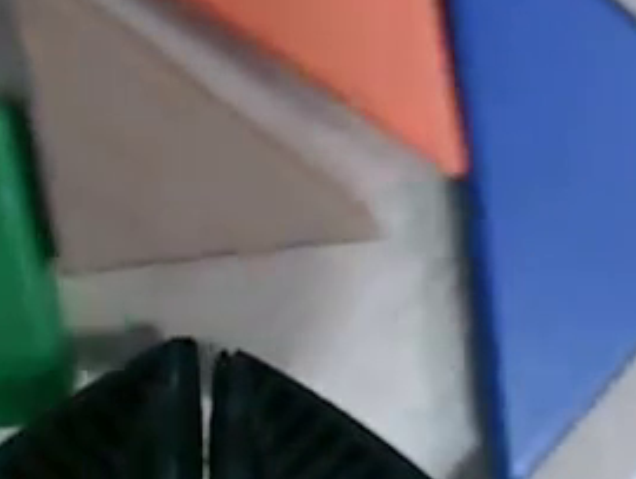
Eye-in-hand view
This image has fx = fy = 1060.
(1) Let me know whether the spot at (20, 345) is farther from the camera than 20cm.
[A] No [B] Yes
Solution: A
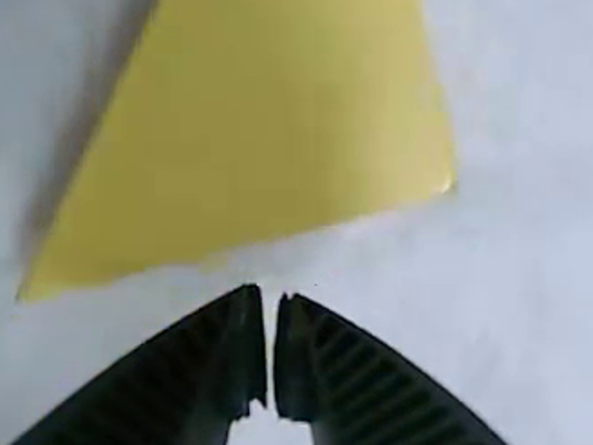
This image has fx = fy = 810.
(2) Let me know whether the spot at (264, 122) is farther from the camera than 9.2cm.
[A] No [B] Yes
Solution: B
